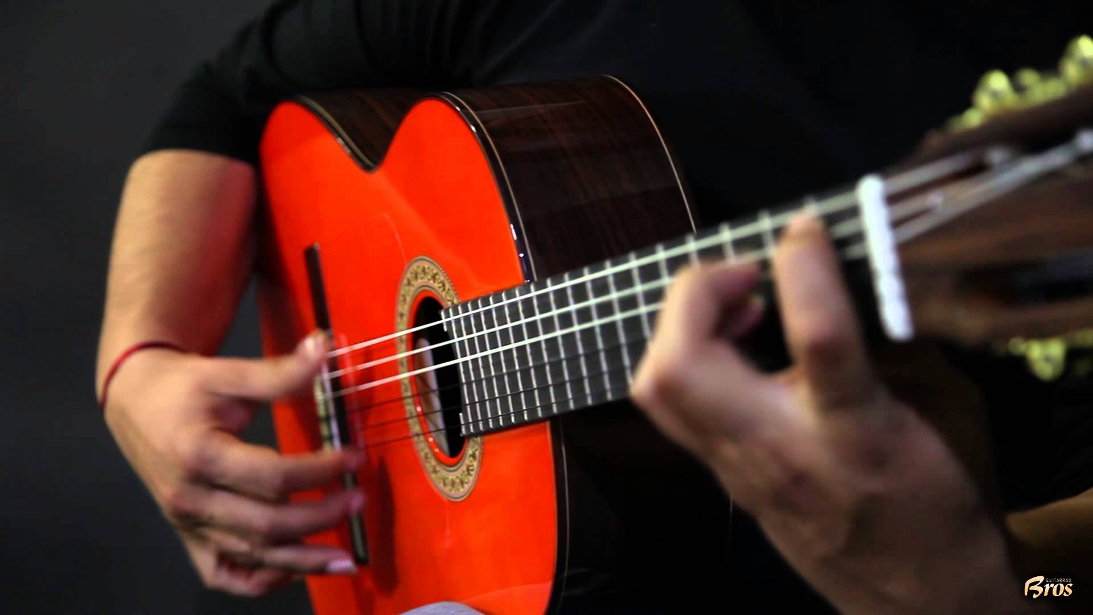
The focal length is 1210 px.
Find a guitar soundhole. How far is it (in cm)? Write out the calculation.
Position in the image: (437, 380)
Endpoints: (424, 296), (450, 456)
Apparent size = √((450 - 424)² + (456 - 296)²) = 162 px
Real size ≈ 8.4 cm
Depth = focal length × real size / apparent size = 1210 × 8.4 / 162 = 62.7 cm
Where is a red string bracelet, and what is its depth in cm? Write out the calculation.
Position in the image: (127, 356)
Endpoints: (98, 402), (168, 341)
Apparent size = √((168 - 98)² + (402 - 341)²) = 93 px
Real size ≈ 5.9 cm
Depth = focal length × real size / apparent size = 1210 × 5.9 / 93 = 76.8 cm
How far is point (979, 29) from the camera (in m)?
0.547
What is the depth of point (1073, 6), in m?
0.525
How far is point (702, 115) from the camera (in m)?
0.609
